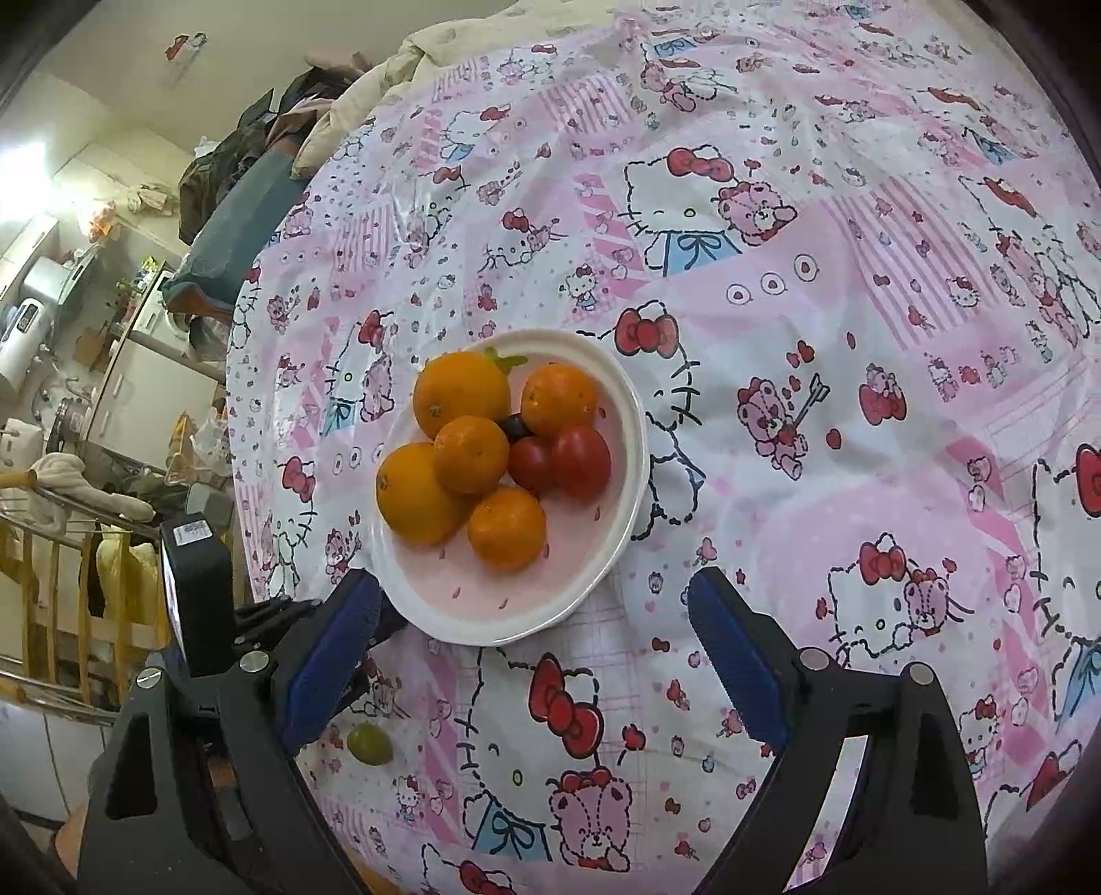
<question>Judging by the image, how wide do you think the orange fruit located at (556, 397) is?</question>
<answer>I'd say 42mm.</answer>
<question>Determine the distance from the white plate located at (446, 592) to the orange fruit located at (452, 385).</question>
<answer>approx 126mm</answer>
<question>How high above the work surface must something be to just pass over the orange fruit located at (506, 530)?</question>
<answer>Its top is 20mm up.</answer>
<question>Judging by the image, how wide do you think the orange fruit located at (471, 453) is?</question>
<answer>Just about 42mm.</answer>
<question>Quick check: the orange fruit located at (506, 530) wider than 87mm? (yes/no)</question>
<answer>no</answer>
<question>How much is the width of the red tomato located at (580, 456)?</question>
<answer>roughly 30mm</answer>
